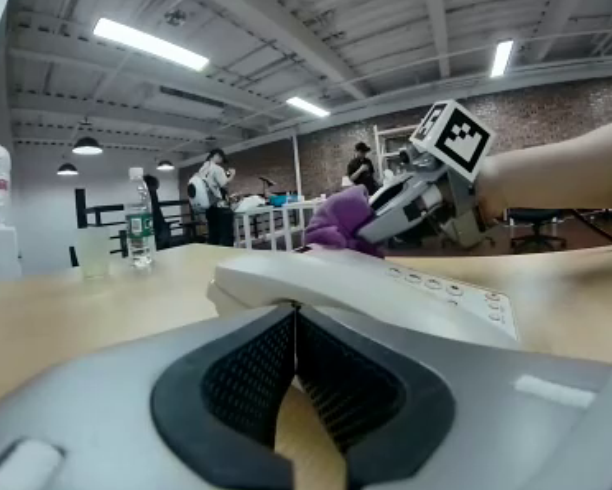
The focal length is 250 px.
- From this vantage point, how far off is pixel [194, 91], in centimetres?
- It's about 312.6 cm away.
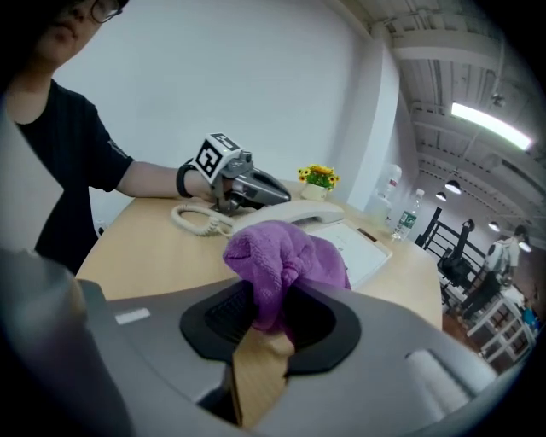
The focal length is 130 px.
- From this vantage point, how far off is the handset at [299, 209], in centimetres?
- It's about 19.4 cm away.
